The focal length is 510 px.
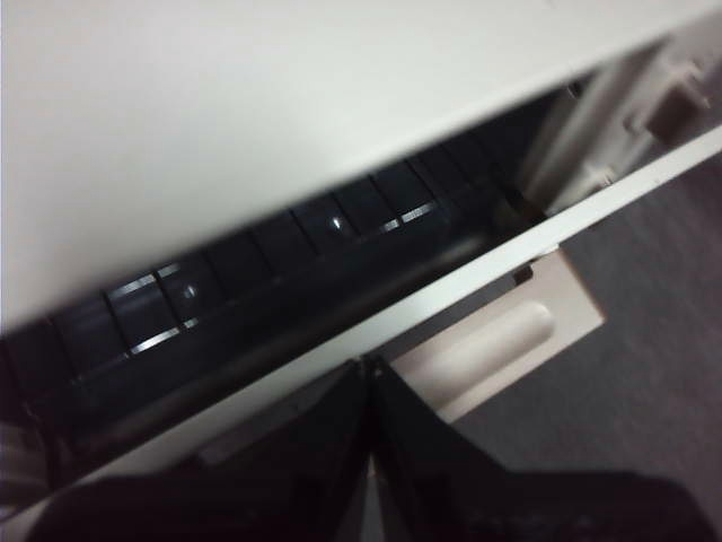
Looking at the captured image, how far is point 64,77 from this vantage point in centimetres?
12.9

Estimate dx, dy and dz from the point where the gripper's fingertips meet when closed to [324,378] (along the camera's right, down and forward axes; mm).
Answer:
(-16, 5, 42)

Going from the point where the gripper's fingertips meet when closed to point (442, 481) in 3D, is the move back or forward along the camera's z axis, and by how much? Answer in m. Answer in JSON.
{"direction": "back", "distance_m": 0.063}

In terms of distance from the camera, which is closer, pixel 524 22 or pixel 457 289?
pixel 524 22

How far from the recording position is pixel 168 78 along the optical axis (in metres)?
0.130

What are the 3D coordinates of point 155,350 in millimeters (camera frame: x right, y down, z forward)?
(-105, 39, 252)

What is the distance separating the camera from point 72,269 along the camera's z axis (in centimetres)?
10.9

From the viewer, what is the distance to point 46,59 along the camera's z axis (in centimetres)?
13.1

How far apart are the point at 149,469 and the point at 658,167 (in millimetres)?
207

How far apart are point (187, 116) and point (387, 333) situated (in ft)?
0.290

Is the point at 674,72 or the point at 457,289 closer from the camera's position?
the point at 457,289

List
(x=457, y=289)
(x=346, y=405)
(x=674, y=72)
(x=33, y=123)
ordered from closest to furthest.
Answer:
(x=346, y=405) < (x=33, y=123) < (x=457, y=289) < (x=674, y=72)

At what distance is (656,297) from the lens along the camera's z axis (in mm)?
328

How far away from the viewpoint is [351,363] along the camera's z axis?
16.7 cm

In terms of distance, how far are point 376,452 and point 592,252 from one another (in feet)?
0.894

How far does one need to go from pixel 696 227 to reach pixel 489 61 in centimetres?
28.9

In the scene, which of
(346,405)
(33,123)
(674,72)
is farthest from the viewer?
(674,72)

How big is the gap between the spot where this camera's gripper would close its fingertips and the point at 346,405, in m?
0.022

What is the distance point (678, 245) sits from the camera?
0.344m

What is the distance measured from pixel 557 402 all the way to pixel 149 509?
284 millimetres

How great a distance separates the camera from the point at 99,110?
0.125 meters

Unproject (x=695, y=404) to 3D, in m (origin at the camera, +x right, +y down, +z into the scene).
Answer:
(0.192, 0.078, 0.303)

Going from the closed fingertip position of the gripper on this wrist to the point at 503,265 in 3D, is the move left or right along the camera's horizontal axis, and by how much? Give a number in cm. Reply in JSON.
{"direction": "right", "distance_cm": 4.6}

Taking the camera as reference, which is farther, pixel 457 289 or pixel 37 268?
pixel 457 289

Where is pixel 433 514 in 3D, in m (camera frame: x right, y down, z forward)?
(0.008, 0.029, 0.062)

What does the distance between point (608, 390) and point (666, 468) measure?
0.163 ft

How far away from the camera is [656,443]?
29.3cm
